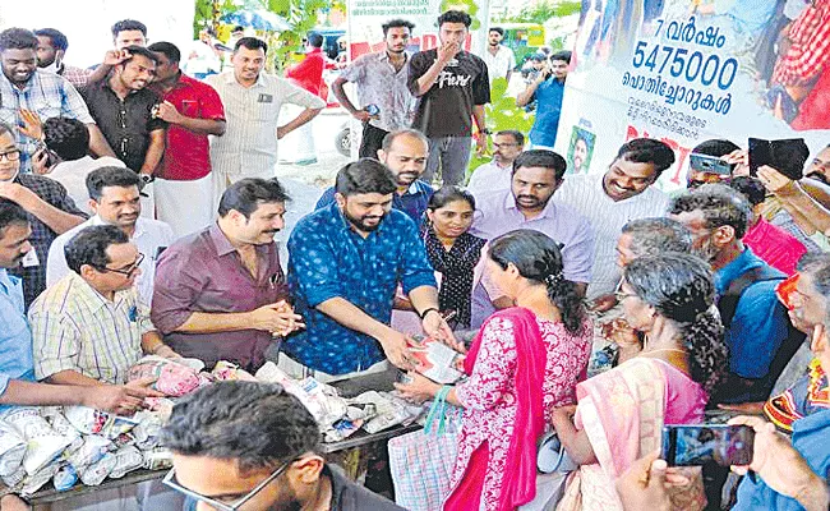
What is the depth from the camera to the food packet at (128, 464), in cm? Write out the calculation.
Edges: (109, 477), (141, 452)
True span across the view ≈ 11.5 cm
Apparent span = √((141 - 109)² + (477 - 452)²) = 41 px
Focal length ≈ 820 px
Distance = focal length × true span / apparent span = 820 × 11.5 / 41 = 230.0 cm
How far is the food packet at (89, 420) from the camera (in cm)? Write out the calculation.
Edges: (63, 408), (106, 421)
True span across the view ≈ 12.8 cm
Apparent span = √((106 - 63)² + (421 - 408)²) = 45 px
Distance = focal length × true span / apparent span = 820 × 12.8 / 45 = 233.2 cm
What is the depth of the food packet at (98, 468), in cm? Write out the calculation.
Edges: (81, 482), (116, 457)
True span across the view ≈ 11.8 cm
Apparent span = √((116 - 81)² + (482 - 457)²) = 43 px
Distance = focal length × true span / apparent span = 820 × 11.8 / 43 = 225.0 cm
